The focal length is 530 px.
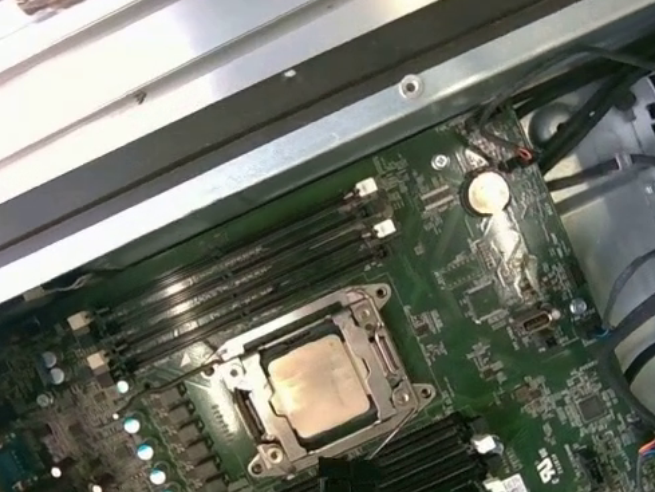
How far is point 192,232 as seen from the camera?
0.26m

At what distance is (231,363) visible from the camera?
0.854 feet

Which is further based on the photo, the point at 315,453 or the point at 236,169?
the point at 315,453

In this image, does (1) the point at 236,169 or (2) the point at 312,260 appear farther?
(2) the point at 312,260

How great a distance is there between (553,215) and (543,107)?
0.06 meters

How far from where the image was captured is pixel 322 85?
0.11m

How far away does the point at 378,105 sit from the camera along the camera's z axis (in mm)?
114

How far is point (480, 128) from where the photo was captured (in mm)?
249

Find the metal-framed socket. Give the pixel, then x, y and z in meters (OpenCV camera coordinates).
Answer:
[332, 393], at (0.003, 0.073, 0.258)

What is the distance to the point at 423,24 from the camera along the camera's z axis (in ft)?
0.37

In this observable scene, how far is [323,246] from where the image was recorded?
262 millimetres

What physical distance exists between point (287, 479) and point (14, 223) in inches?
8.04

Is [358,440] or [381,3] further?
[381,3]

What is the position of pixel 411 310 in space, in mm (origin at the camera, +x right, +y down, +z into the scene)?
(43, 33, 267)

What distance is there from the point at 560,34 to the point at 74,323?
0.745ft

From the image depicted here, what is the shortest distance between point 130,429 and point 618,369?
0.819ft

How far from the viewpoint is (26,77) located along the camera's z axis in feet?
0.93

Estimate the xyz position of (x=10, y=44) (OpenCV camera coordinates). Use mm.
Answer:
(-169, -107, 284)
